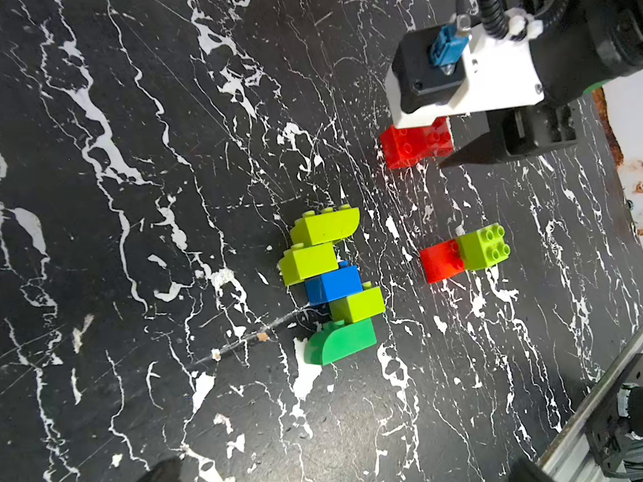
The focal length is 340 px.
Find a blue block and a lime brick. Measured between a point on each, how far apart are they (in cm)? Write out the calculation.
Blue block: at (335, 285), depth ~ 23.9 cm
Lime brick: at (483, 251), depth ~ 28.4 cm
Difference in the image plane ~ 12.6 cm
Depth difference = 28.4 - 23.9 = 4.5 cm
Distance = sqrt(difference in the image plane**2 + depth difference**2) = sqrt(12.6**2 + 4.5**2) = 13.4 cm
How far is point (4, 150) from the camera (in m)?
0.18
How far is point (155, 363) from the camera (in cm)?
20.6
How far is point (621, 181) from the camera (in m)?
0.63
